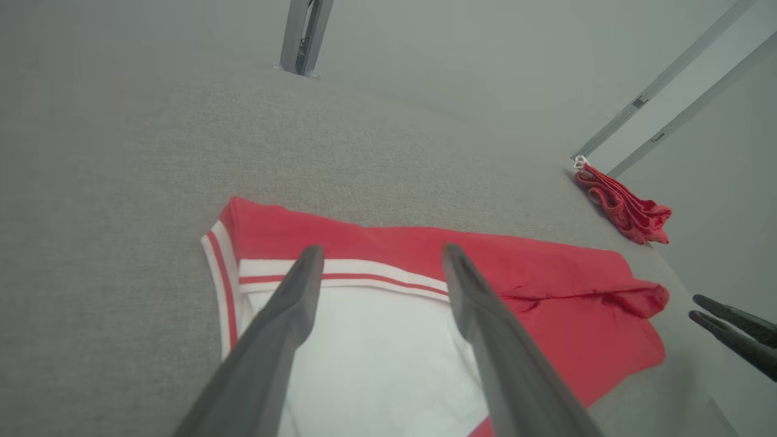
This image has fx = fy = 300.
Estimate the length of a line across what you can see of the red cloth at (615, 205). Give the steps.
Physical size ≈ 15.8 cm
Edge pixels: (581, 186), (664, 232)
Size in the image = √((664 - 581)² + (232 - 186)²) = 95 px
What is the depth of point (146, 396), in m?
0.126
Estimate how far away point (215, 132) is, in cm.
23.2
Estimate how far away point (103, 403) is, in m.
0.118
